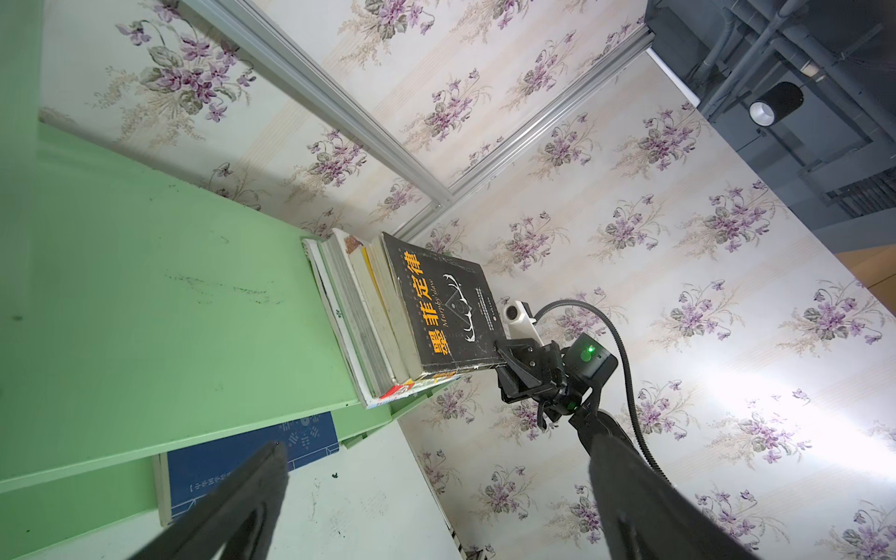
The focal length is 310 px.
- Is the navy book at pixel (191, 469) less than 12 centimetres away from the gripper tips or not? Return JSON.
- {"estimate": false}
